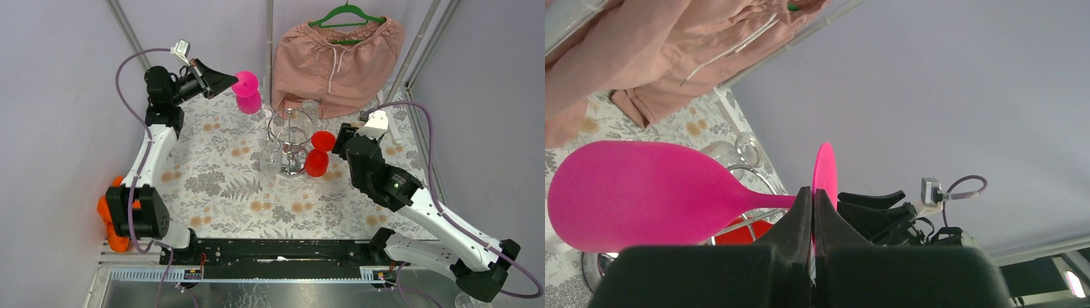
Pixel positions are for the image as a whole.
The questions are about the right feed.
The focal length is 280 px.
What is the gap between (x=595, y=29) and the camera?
10.27 inches

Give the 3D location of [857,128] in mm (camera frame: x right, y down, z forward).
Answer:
(121, -92, 883)

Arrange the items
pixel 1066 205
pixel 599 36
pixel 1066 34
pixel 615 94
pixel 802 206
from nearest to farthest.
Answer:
pixel 802 206 → pixel 599 36 → pixel 615 94 → pixel 1066 34 → pixel 1066 205

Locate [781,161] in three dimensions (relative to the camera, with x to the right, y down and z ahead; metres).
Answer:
(-0.132, 0.018, 0.985)

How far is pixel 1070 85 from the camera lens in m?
0.701

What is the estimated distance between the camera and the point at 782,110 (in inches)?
36.53

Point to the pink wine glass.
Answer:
(641, 192)

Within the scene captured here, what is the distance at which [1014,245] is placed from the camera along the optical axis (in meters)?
0.876

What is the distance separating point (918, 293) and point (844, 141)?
0.881 meters

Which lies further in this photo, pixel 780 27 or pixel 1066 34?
pixel 1066 34

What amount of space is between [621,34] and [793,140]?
703mm

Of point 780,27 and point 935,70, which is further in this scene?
point 935,70

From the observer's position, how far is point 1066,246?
2.671 ft

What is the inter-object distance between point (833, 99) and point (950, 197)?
0.501 metres

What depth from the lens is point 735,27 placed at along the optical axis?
426 mm

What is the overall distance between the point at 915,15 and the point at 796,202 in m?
0.798

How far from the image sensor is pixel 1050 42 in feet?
2.252

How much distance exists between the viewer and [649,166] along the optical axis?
0.429 ft
